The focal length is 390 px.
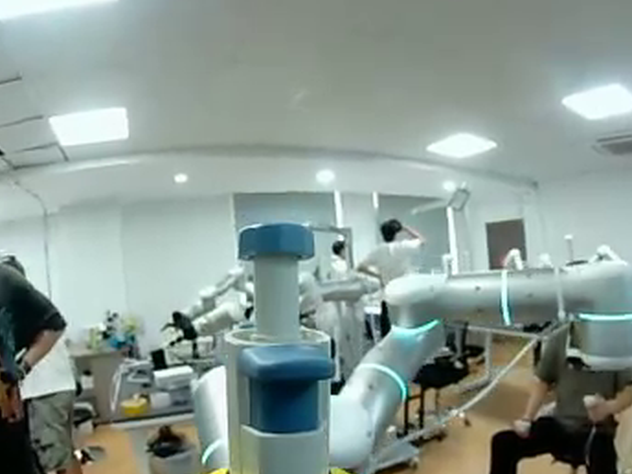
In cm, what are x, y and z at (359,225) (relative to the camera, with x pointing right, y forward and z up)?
(69.0, 625.2, 20.1)

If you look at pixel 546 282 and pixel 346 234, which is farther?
pixel 346 234

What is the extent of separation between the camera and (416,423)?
9.261 feet

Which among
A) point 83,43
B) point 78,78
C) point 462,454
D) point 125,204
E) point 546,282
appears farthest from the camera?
point 125,204

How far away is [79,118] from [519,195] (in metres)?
6.29

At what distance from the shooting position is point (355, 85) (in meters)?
2.78

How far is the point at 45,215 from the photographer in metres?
4.29

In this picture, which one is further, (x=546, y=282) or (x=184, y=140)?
(x=184, y=140)

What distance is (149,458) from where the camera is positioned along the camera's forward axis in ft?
6.63

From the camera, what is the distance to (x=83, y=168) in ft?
10.59

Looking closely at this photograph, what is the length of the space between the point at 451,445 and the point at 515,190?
460.0 cm

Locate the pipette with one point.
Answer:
(278, 417)

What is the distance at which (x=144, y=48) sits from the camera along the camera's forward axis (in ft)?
6.14

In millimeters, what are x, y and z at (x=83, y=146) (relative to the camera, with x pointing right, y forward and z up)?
(-2005, 2991, 922)

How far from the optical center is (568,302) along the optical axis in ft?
1.86

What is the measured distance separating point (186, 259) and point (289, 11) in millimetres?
3869

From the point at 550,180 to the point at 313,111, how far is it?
4.42 metres

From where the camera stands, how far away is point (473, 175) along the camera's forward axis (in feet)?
17.14
